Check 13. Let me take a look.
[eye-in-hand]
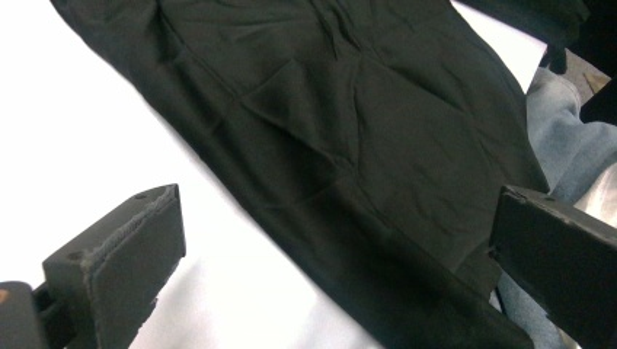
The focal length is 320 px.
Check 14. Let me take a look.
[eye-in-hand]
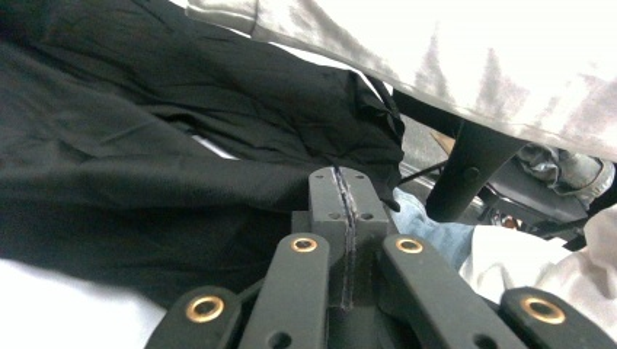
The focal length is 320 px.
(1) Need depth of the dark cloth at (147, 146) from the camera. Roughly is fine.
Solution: About 8 inches.
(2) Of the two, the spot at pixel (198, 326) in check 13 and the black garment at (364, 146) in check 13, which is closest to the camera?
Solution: The spot at pixel (198, 326) in check 13.
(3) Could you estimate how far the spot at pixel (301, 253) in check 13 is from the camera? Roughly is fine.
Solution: About 5 inches.
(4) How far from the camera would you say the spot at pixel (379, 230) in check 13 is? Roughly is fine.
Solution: About 5 inches.
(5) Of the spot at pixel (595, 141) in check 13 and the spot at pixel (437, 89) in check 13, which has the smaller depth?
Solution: The spot at pixel (437, 89) in check 13.
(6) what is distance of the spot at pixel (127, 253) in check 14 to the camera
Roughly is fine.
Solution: About 6 inches.
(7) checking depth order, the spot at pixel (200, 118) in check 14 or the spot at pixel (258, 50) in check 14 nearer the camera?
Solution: The spot at pixel (200, 118) in check 14.
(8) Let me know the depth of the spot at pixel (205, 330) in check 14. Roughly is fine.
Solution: About 2 inches.
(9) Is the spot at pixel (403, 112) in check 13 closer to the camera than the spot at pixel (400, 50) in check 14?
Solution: Yes.
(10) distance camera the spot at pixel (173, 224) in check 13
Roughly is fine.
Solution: About 3 inches.
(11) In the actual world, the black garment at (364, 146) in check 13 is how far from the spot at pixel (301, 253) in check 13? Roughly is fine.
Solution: About 2 inches.
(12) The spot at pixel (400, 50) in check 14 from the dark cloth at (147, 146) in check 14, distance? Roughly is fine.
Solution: About 7 inches.
